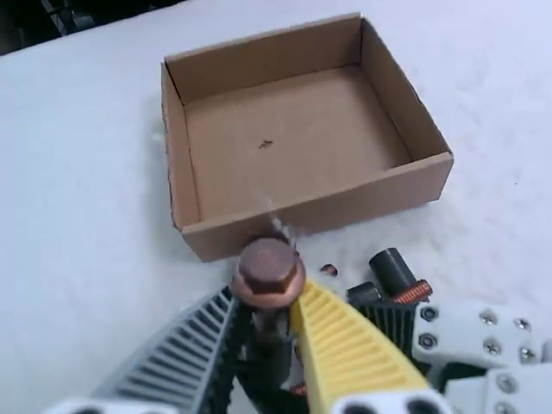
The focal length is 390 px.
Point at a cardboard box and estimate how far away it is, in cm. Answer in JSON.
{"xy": [299, 125], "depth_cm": 29.8}
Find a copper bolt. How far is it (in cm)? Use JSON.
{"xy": [269, 278], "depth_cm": 10.6}
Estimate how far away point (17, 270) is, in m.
0.25
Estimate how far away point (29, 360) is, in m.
0.22
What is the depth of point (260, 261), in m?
0.11
